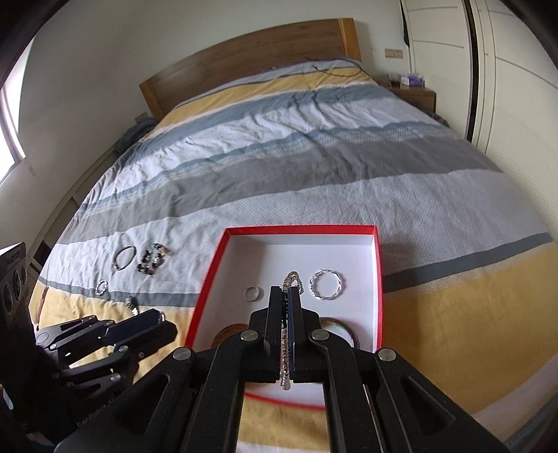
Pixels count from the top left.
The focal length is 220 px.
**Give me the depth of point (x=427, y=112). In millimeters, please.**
~1128 millimeters

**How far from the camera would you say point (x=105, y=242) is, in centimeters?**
~45.3 centimeters

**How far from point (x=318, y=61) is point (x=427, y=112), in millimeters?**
~874 millimeters

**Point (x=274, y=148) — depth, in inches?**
~19.9 inches

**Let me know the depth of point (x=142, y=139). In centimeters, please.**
~118.3 centimeters

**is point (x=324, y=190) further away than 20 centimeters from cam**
yes

